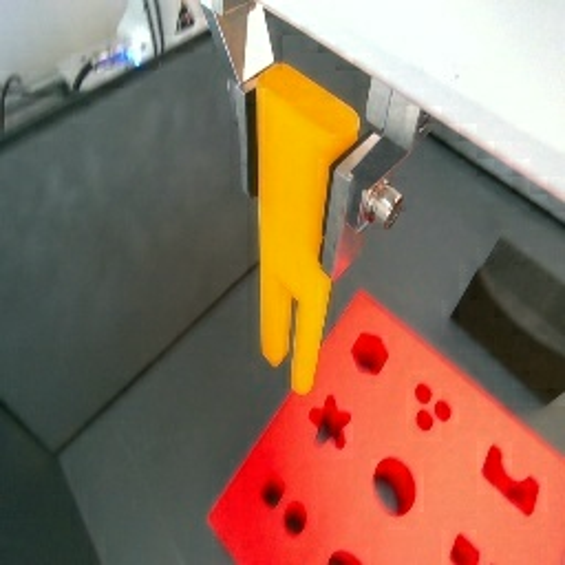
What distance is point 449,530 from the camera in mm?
277

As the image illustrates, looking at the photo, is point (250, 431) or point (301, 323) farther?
point (250, 431)

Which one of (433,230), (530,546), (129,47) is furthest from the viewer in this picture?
(129,47)

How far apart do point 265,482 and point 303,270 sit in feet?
0.630

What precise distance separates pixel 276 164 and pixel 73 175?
0.970 feet

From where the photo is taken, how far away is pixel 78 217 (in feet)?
1.144

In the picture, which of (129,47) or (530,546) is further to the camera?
(129,47)

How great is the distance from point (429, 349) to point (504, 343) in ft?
0.342

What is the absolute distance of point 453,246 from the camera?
48.1 cm

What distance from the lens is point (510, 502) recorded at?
0.309m

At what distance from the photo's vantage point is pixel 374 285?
17.70 inches

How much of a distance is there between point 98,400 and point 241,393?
0.152 m

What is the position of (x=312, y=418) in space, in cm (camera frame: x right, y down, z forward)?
(3.5, 9.6, 33.3)

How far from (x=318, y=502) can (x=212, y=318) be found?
0.207m

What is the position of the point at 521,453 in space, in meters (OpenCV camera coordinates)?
(0.219, 0.113, 0.304)

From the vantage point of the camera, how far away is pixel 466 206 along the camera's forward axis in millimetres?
517

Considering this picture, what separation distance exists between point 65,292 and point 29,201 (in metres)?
0.072

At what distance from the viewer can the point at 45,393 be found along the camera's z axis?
0.340 meters

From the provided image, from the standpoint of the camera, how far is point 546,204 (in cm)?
49.8

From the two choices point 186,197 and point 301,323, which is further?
point 186,197

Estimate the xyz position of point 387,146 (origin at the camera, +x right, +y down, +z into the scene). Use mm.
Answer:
(33, -31, 102)

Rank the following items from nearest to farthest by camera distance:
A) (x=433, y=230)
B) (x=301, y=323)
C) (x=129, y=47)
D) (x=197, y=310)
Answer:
(x=301, y=323)
(x=197, y=310)
(x=433, y=230)
(x=129, y=47)

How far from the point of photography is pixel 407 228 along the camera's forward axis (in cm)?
49.5
